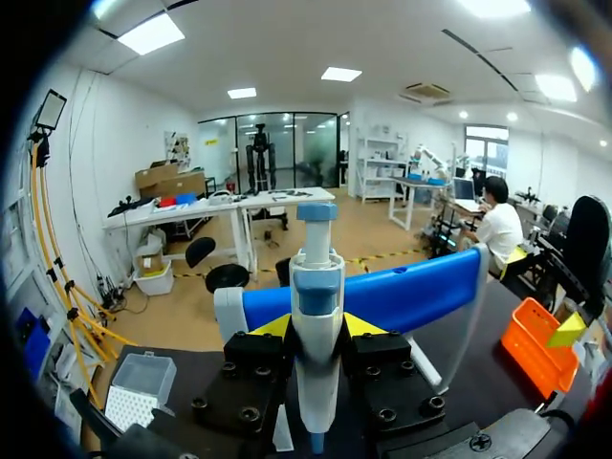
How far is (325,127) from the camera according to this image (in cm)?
520.9

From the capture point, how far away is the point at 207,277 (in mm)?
1249

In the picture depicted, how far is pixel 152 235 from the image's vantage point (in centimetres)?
196.7

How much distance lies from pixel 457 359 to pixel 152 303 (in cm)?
215.6

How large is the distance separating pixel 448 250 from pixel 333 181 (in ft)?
14.404

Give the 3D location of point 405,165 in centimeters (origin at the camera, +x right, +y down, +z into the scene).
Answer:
(215.0, -175.4, 430.4)

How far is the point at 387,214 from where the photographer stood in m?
3.638

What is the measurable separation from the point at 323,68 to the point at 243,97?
226.0 centimetres

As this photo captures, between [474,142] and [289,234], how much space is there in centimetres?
582.5

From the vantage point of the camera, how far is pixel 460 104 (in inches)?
104.45

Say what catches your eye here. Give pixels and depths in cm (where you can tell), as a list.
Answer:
- light wood-toned floor (373, 225): 314.7 cm
- dark glass partition (278, 143)
- long white desk (230, 203): 153.7 cm

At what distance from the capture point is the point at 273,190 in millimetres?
1956

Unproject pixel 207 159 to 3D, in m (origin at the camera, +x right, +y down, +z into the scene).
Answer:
(-3.019, -2.237, 4.787)

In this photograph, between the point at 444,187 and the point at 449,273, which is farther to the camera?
the point at 444,187

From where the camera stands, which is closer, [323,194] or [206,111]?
[323,194]

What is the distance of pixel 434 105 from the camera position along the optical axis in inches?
128.96

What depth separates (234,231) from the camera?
160.5cm

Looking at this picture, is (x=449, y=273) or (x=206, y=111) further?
(x=206, y=111)
